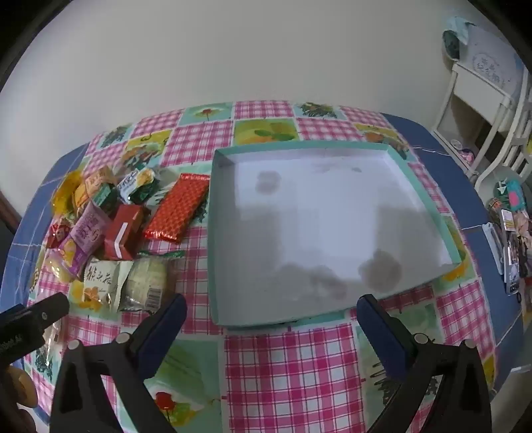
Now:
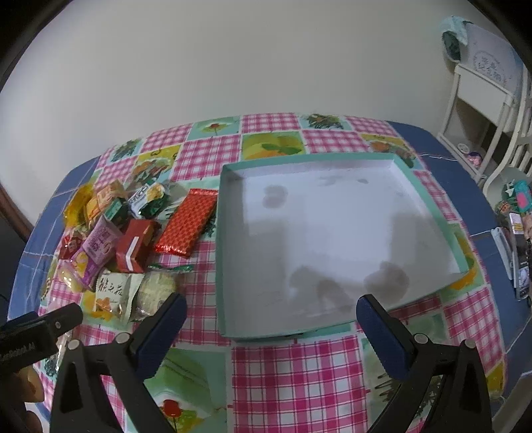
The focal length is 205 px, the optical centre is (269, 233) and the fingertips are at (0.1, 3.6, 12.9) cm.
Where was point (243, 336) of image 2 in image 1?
[237, 324]
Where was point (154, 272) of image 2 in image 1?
[144, 259]
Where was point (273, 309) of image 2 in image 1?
[266, 296]
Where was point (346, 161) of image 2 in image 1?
[340, 149]
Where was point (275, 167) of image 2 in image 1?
[269, 153]
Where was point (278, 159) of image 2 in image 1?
[271, 145]
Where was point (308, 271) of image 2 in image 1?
[301, 258]
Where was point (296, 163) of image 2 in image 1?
[289, 149]
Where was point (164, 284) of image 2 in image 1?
[154, 271]
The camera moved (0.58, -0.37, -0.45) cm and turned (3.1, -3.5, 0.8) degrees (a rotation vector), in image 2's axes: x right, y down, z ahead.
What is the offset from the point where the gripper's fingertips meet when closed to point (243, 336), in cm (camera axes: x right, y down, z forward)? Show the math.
Same point in image 1: (237, 324)
Lens distortion: too large to triangulate
Depth by eye ≈ 16.0 cm
Right of the camera ≈ -2.2 cm
Down from the camera ≈ 8.8 cm
Offset = (right, down, depth) - fingertips = (-2.2, 8.8, 16.0) - (0.1, 3.6, 12.9) = (-2.3, 5.2, 3.1) cm
Between the fingers? no
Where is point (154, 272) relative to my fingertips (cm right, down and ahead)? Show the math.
Same point in image 1: (144, 259)
Lens distortion: too large to triangulate
Depth by eye ≈ 19.7 cm
Right of the camera ≈ -12.6 cm
Down from the camera ≈ 4.2 cm
Offset = (right, down, depth) - fingertips = (-12.6, 4.2, 19.7) - (0.1, 3.6, 12.9) = (-12.7, 0.6, 6.8) cm
Between the fingers? no
